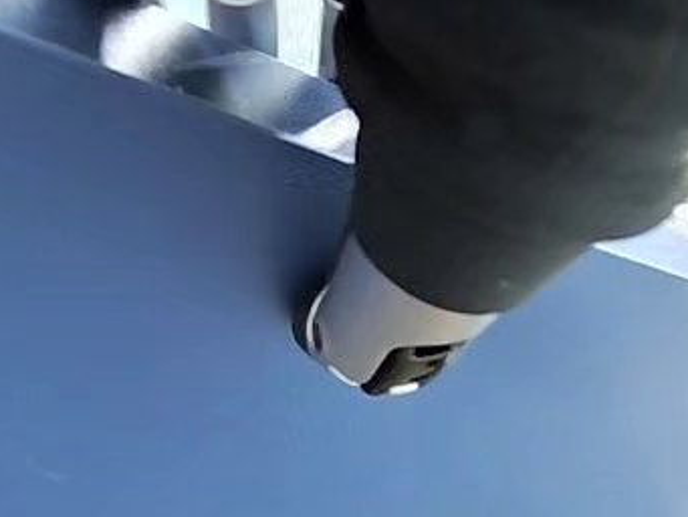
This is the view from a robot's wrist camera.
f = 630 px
[INFO] distance from camera to the spot at x=438, y=390: 5 inches
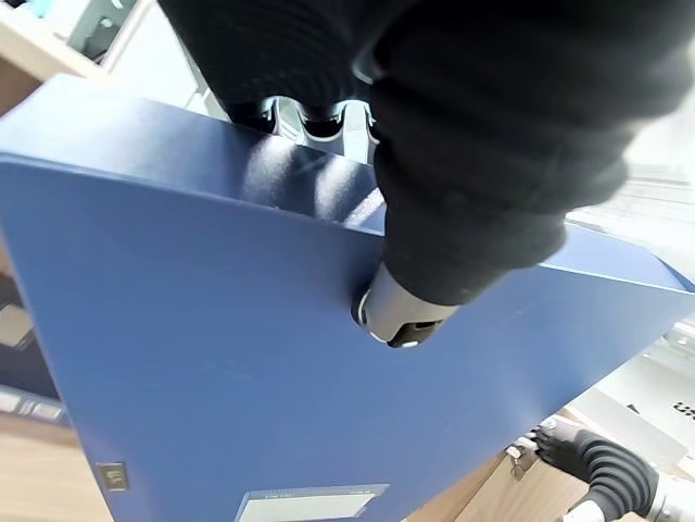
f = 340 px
[INFO] distance from camera to the spot at x=495, y=161: 2 inches
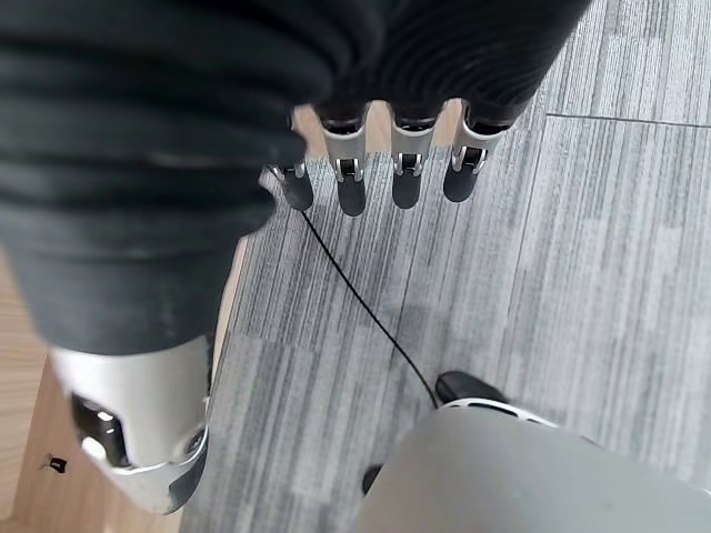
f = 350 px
[INFO] distance from camera to the spot at x=129, y=334: 2 inches
